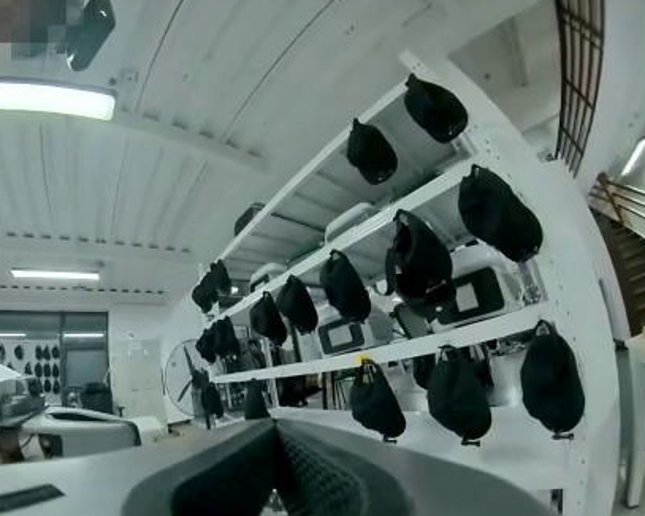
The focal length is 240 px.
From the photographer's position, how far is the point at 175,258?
317.3 centimetres

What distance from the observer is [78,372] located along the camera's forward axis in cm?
255.3

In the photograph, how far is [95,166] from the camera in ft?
5.137

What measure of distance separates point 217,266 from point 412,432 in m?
1.504

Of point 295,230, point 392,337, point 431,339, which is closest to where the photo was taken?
point 431,339

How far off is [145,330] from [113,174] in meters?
3.303

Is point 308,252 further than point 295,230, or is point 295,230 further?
point 295,230

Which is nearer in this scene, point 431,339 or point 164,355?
point 431,339

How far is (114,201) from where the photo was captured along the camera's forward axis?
6.539 ft

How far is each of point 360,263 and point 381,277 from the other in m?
0.372

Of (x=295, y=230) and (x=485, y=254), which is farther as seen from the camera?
(x=295, y=230)

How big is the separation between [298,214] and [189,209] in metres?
1.809

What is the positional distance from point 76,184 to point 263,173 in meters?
1.845

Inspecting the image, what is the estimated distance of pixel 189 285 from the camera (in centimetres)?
411.1

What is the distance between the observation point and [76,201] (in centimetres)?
173.6

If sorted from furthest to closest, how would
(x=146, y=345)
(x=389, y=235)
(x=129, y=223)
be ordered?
(x=146, y=345) → (x=129, y=223) → (x=389, y=235)

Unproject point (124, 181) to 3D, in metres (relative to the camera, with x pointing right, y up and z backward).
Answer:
(-1.843, 0.833, -1.841)

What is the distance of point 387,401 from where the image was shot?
0.638 meters

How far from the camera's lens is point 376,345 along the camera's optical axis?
0.988m

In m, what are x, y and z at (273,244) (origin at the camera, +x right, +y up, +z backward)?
(-0.337, 0.099, -1.653)

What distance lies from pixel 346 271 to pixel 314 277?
363mm

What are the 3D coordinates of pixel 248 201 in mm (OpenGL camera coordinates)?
(-852, 679, -2743)

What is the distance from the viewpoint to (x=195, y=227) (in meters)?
2.863
